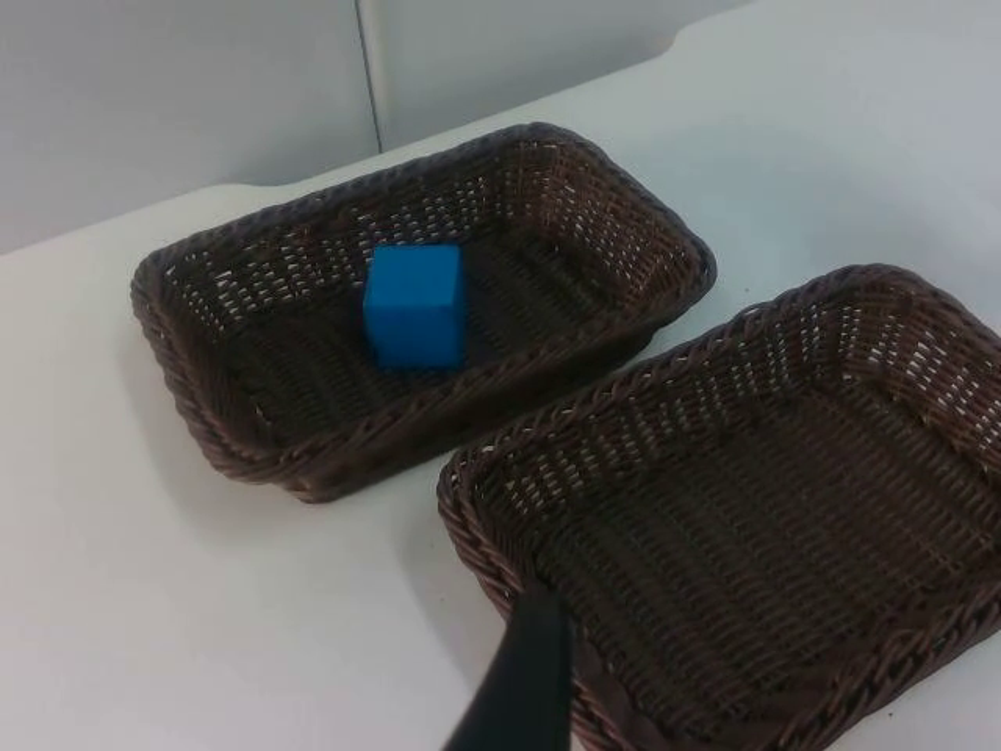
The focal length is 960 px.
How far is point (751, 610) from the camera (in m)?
0.450
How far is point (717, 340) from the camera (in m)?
0.500
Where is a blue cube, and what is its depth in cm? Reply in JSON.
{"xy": [415, 301], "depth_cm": 51.5}
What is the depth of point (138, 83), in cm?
63.7
